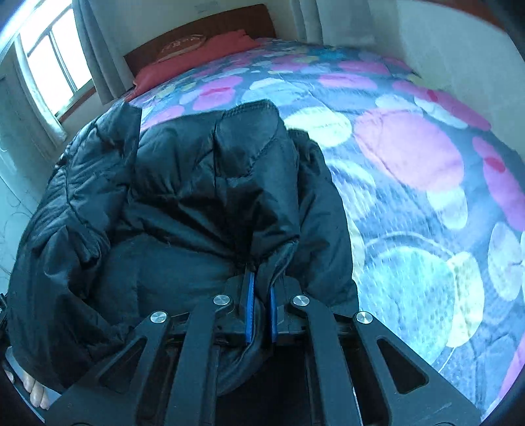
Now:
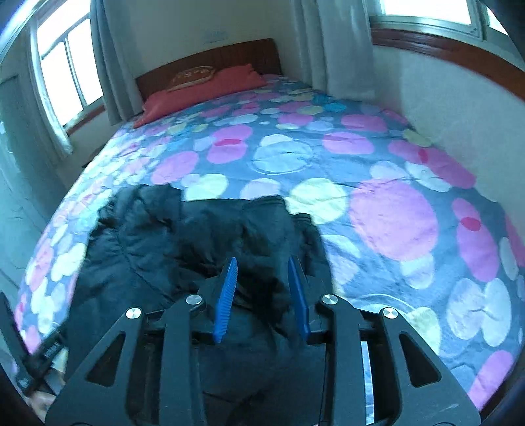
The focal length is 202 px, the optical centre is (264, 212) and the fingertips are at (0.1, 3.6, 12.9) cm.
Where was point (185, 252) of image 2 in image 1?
[140, 182]
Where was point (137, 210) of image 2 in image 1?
[90, 137]
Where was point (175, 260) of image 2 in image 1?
[124, 188]
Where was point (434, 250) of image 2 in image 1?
[464, 184]
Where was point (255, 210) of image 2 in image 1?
[231, 117]
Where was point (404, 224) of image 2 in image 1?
[424, 153]
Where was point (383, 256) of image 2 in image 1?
[404, 185]
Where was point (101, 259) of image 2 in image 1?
[45, 198]
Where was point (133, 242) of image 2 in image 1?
[78, 171]
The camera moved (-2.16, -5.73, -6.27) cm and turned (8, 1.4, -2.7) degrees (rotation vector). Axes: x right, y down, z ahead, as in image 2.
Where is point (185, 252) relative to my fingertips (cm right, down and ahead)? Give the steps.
In image 1: (140, 182)
Lens distortion: too large to triangulate
Depth by eye ~ 19.8 cm
Right of the camera ~ -8.4 cm
Down from the camera ~ 4.2 cm
From the fingertips = (right, down, depth) - fingertips = (-8.4, 4.2, 19.8) - (0.1, 3.6, 12.9) = (-8.5, 0.6, 6.9) cm
If I closed now, would that point be between the fingertips? no
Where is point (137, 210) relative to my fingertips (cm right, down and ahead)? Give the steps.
In image 1: (90, 137)
Lens distortion: too large to triangulate
Depth by eye ~ 20.1 cm
Right of the camera ~ -14.7 cm
Down from the camera ~ -0.3 cm
From the fingertips = (right, down, depth) - fingertips = (-14.7, -0.3, 20.1) - (0.1, 3.6, 12.9) = (-14.8, -3.9, 7.2) cm
If I closed now, would that point be between the fingertips? no
